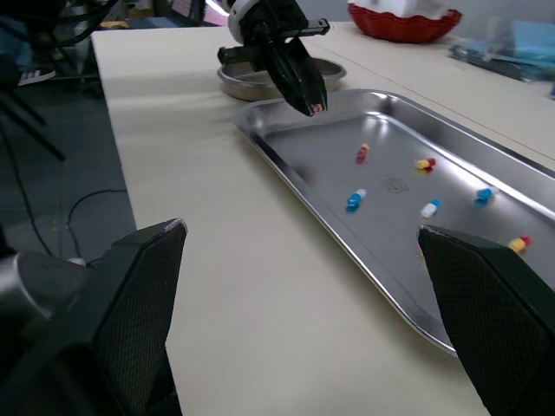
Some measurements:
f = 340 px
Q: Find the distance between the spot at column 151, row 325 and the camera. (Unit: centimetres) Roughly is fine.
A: 7 cm, roughly.
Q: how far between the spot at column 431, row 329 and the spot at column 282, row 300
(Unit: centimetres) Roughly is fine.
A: roughly 8 cm
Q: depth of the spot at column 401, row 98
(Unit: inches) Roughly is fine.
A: Its depth is about 15 in.
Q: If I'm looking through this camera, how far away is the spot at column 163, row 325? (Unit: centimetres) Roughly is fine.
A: Depth: 8 cm.
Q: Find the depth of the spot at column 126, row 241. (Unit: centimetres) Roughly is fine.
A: I'd say 8 cm.
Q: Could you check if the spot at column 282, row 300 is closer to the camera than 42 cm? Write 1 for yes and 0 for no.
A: 1
